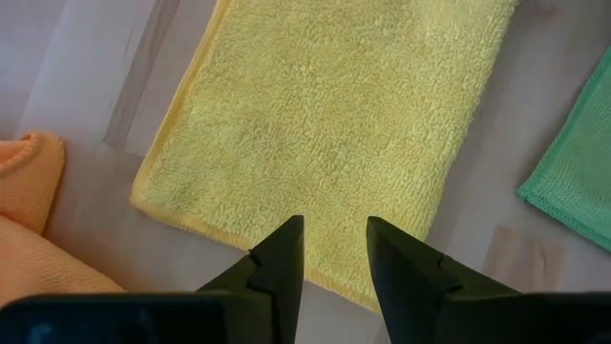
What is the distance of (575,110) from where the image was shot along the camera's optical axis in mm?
171

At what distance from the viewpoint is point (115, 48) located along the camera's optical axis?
166 mm

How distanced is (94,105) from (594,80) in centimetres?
27.7

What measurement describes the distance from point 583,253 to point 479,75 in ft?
0.383

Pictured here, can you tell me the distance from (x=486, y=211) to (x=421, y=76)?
0.083 metres

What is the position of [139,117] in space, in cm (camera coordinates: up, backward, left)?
(3.1, -16.6, 9.1)

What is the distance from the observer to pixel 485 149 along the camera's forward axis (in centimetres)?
17.2

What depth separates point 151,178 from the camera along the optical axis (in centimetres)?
16.3

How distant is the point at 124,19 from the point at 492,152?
215mm

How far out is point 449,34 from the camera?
16.8 cm

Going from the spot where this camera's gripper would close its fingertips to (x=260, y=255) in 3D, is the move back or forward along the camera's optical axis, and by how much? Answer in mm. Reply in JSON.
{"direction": "back", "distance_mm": 35}

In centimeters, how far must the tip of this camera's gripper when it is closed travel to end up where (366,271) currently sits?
6.3

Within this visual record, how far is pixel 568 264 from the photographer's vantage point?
0.565ft

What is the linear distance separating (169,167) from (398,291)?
13.4cm

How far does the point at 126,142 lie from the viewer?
16.5cm

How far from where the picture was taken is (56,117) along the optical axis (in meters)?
0.164

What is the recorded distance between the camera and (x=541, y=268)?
0.172 meters

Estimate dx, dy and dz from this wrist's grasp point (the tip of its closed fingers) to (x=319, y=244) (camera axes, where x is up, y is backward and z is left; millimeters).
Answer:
(-18, -55, 4)

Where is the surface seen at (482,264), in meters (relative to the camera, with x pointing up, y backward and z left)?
(-0.050, -0.170, -0.097)

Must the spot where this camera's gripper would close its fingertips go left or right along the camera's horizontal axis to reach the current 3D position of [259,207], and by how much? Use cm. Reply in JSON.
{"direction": "left", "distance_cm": 3.6}

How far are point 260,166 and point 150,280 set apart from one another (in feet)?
0.278

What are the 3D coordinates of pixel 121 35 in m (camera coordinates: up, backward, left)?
(0.076, -0.166, 0.101)
